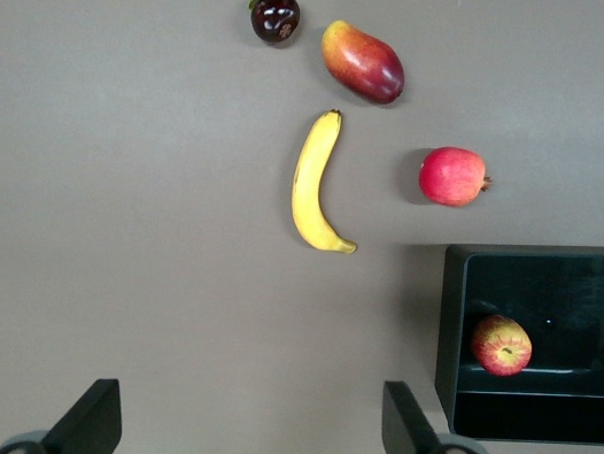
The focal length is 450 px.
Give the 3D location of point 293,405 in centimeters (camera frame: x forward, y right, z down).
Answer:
(66.8, -1.3, 27.0)

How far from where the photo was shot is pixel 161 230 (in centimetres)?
63.1

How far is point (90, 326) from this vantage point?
653 mm

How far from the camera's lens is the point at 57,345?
2.156 ft

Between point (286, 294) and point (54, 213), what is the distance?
35.8 cm

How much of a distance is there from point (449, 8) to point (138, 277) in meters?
0.56

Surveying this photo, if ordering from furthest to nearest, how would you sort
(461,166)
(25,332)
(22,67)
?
(25,332) → (22,67) → (461,166)

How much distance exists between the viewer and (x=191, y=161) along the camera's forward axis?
2.023 ft

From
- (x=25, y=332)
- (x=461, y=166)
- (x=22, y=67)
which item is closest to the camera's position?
(x=461, y=166)

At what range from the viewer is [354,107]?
23.75 inches

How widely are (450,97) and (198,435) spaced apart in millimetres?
616

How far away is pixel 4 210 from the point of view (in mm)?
627

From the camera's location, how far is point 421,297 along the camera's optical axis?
641 mm

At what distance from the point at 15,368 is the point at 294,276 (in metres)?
0.46

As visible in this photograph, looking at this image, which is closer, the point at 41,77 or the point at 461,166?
the point at 461,166

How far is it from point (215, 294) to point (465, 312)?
36.0 centimetres

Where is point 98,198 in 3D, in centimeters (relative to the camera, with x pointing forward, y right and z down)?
(62.4, -29.3, -4.1)

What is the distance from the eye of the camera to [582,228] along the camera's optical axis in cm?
62.3

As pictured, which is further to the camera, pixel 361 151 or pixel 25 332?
pixel 25 332

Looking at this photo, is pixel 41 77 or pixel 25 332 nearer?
pixel 41 77

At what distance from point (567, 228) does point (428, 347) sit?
251 millimetres

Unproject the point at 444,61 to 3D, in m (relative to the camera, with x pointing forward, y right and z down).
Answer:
(0.592, 0.186, -0.216)

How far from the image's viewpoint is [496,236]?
627 millimetres
